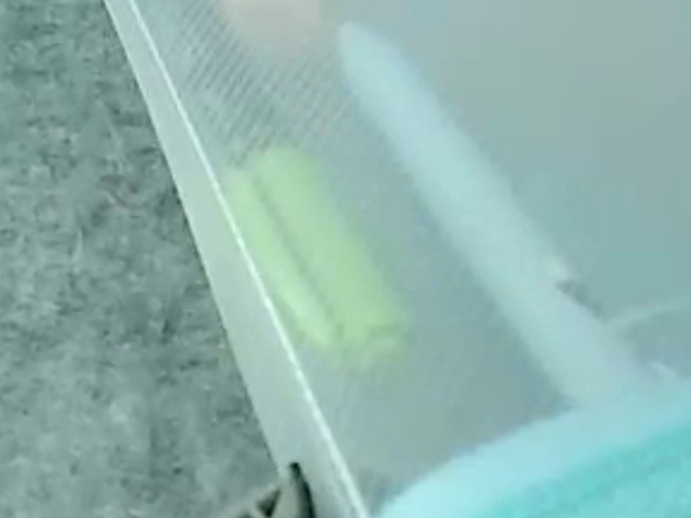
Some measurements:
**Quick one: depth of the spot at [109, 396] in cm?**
18.8 cm

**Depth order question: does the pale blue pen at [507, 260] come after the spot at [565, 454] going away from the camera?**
Yes

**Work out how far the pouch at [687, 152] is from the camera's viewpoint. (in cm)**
17.9 cm

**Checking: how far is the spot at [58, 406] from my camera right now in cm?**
18.7 cm

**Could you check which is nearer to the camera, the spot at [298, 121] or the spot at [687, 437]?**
The spot at [687, 437]

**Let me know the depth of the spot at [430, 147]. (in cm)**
17.4 cm

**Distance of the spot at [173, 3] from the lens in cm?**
19.8 cm

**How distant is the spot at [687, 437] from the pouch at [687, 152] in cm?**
9.0 cm

